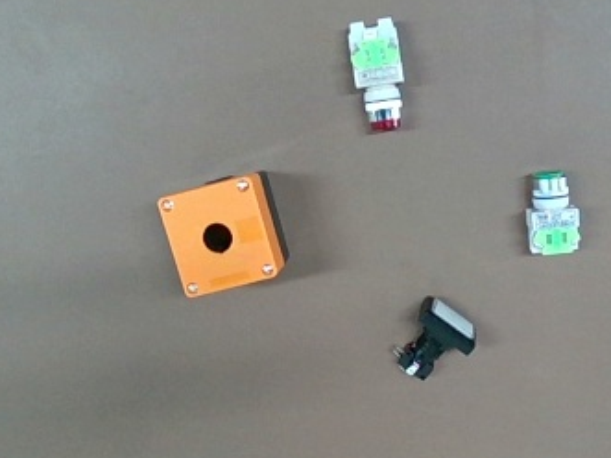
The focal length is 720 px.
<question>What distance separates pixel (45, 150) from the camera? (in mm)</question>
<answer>Roughly 605 millimeters.</answer>
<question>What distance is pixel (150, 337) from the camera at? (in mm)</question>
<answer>Roughly 619 millimeters.</answer>
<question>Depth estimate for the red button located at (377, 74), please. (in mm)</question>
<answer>Roughly 538 millimeters.</answer>
